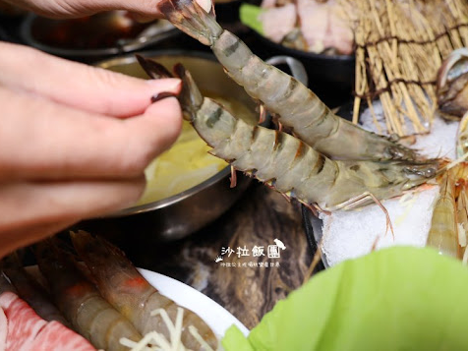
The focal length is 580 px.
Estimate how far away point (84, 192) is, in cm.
22.3
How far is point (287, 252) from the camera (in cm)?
34.7
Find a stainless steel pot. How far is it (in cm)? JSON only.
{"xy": [199, 196], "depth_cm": 33.1}
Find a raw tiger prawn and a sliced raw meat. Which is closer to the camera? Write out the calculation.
Raw tiger prawn: pixel (290, 156), depth ≈ 33.9 cm
Sliced raw meat: pixel (338, 29), depth ≈ 50.9 cm
Compare the depths: 33.9 < 50.9
Closer to the camera: raw tiger prawn
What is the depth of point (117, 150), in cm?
21.6
